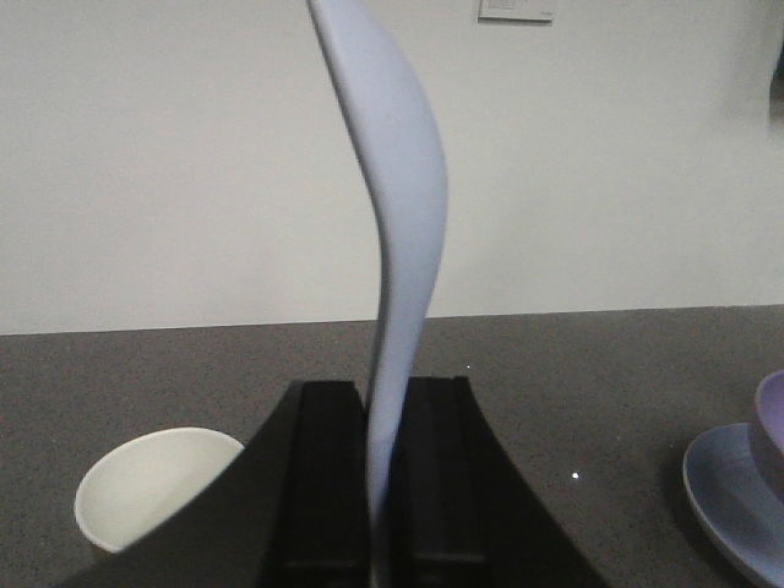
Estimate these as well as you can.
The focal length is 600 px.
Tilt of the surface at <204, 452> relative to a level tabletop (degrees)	69°
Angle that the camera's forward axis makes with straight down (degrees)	64°
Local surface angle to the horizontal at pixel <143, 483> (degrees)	81°
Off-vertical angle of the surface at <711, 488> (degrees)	78°
